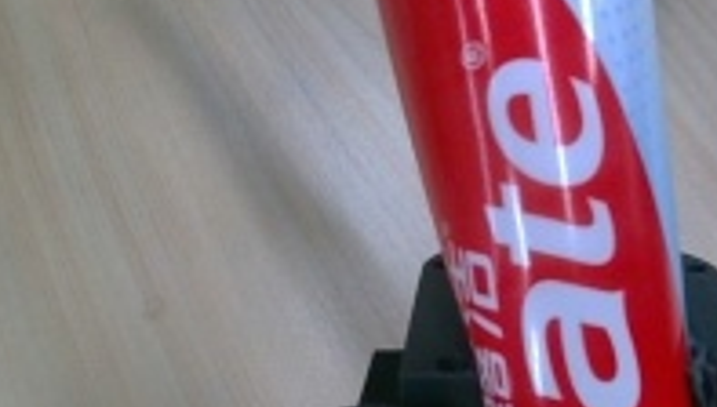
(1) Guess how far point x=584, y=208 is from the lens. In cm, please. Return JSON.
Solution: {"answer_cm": 7.0}
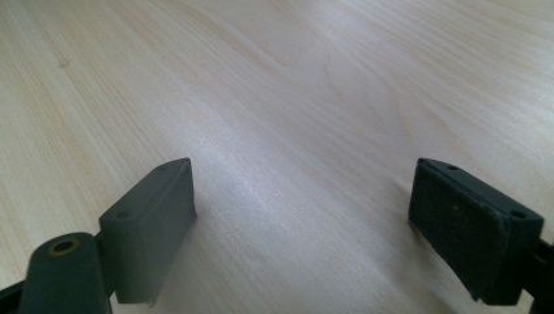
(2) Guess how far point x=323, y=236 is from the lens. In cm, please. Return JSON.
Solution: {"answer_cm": 10.0}
